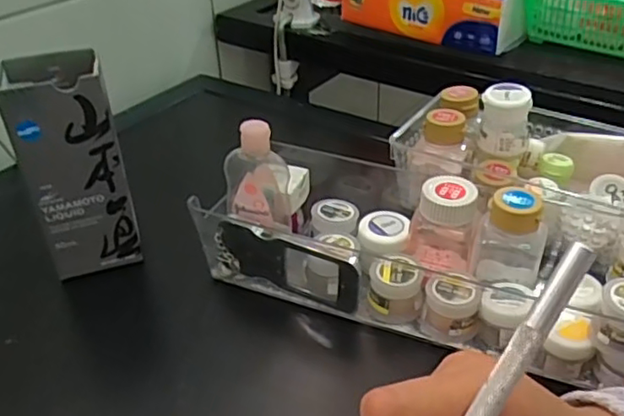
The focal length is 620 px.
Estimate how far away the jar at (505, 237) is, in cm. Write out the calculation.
Edges: (524, 187), (501, 282)
Real size ≈ 5.9 cm
Size in the image = sqrt((524 - 501)^2 + (282 - 187)^2) = 98 px
Depth = focal length * real size / size in the image = 620 * 5.9 / 98 = 37.3 cm
